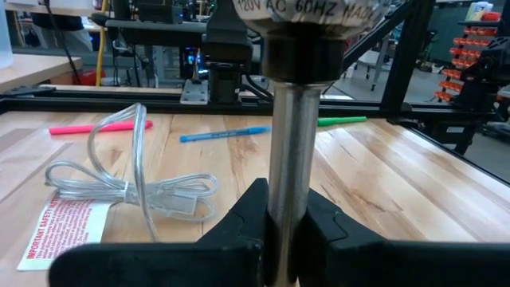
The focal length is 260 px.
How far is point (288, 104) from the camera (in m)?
0.061
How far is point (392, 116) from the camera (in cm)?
53.1
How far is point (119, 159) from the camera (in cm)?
29.4
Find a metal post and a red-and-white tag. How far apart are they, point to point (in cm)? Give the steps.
Metal post: at (296, 98), depth ~ 6.0 cm
Red-and-white tag: at (72, 222), depth ~ 20.6 cm
Offset in the image plane ~ 17.5 cm
Depth offset = 20.6 - 6.0 = 14.6 cm
Straight-line distance = sqrt(offset in the image plane**2 + depth offset**2) = sqrt(17.5**2 + 14.6**2) = 22.8 cm
